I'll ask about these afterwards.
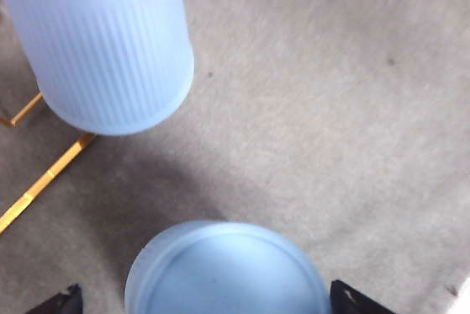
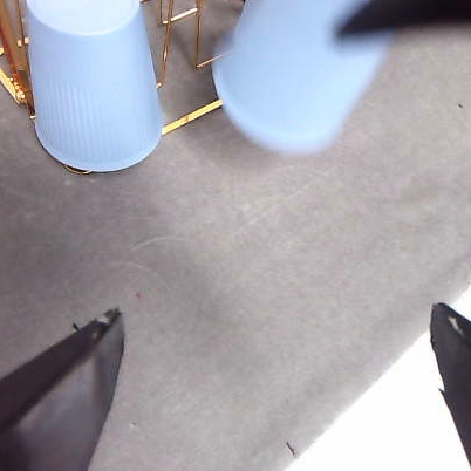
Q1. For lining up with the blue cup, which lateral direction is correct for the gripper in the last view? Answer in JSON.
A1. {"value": "left"}

